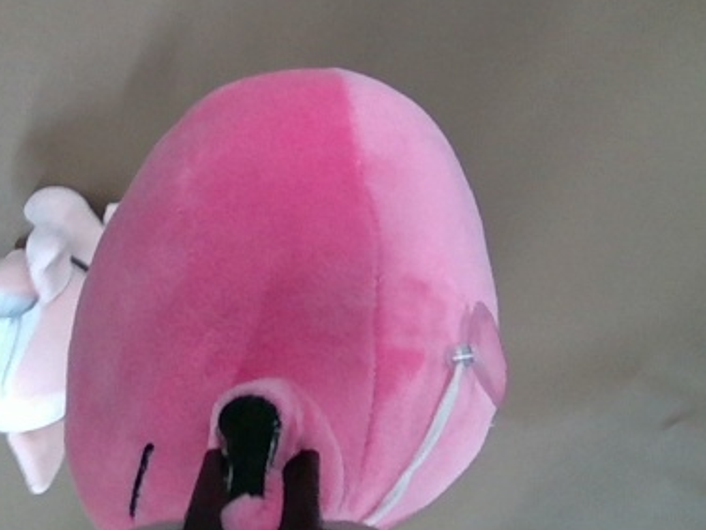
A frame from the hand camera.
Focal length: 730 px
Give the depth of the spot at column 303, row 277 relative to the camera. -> 208 mm
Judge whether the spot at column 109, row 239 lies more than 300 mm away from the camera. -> no
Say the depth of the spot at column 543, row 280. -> 615 mm
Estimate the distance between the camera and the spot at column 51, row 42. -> 454 mm
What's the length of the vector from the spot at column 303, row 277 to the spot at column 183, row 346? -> 39 mm
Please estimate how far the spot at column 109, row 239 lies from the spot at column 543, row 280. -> 452 mm
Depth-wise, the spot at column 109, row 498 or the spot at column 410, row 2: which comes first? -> the spot at column 109, row 498
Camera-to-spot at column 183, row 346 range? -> 200 mm
